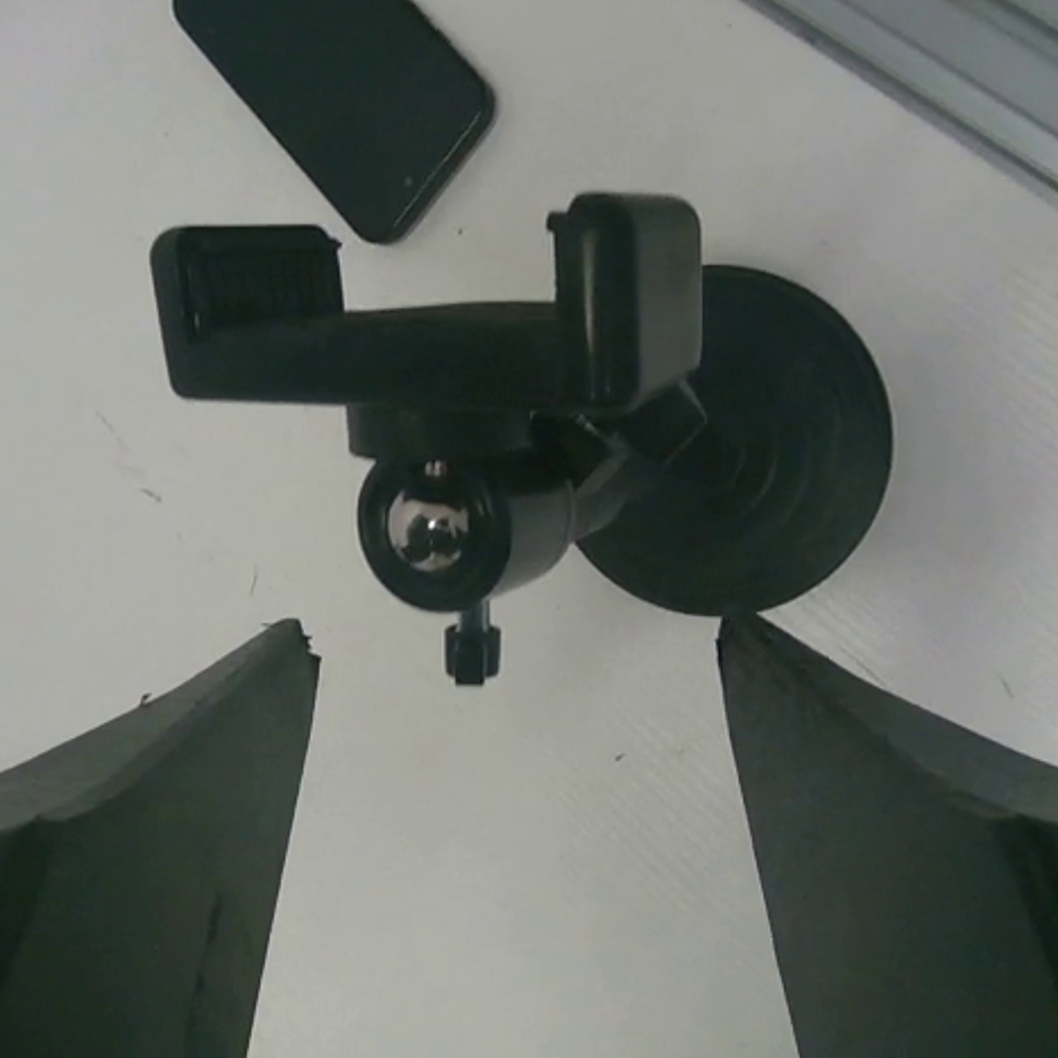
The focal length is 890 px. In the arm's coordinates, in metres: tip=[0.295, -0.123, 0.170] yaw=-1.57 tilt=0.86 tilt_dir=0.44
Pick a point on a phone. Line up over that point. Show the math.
Phone: at (336, 62)
Going straight down, the gripper lands at: (515, 630)
Gap right in the image: about -0.147 m
Gap up in the image: about 0.164 m
Image right, in the arm's axes = (cos(yaw), sin(yaw)) = (cos(-1.57), sin(-1.57)) = (0.001, -1.000)
Image up, in the arm's axes = (-sin(yaw), cos(yaw)) = (1.000, 0.001)
Move = gap right * image right + gap up * image up = -0.147 * (0.001, -1.000) + 0.164 * (1.000, 0.001) = (0.164, 0.147) m
Target = tip + move = (0.295, -0.123) + (0.164, 0.147) = (0.459, 0.024) m
Length of the move = sqrt(0.164^2 + 0.147^2) = 0.220 m
Lined up before the move (within 0.02 m)? 0.220 >= 0.02, so no
